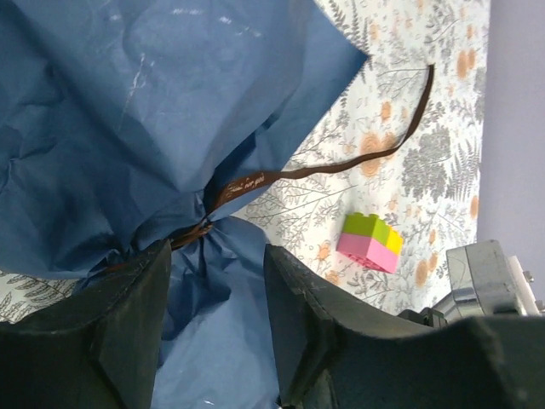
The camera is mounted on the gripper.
Which gripper side, right or left, should face the block seen at (360, 247) for a sideways push, as the camera sees it?

Right.

If a spotlight crossed the photo starting at the right edge, would it light the blue paper seen at (60, 114) after or before lighting the centre?

After.

Which half, bottom or top, does the block seen at (360, 247) occupy after the frame is given a three-quarter turn anticlockwise?

Bottom.

